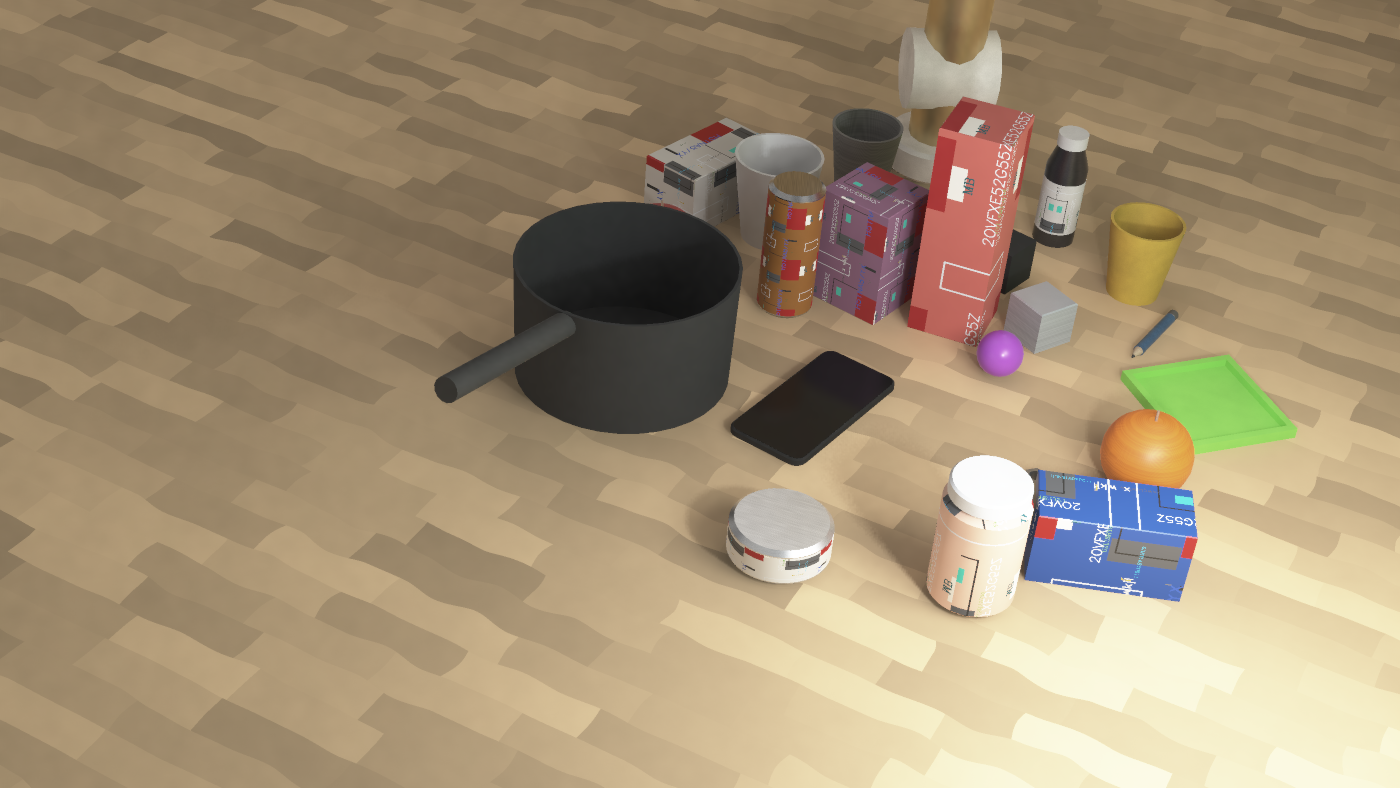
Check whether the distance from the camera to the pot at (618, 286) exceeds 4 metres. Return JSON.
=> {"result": false}
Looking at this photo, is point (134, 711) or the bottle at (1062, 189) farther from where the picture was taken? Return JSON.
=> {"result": "bottle at (1062, 189)"}
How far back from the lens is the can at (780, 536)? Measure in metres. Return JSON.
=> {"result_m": 1.5}
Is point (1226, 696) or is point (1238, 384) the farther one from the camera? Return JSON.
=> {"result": "point (1238, 384)"}
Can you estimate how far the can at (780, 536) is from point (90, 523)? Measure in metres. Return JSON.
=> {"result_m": 0.5}
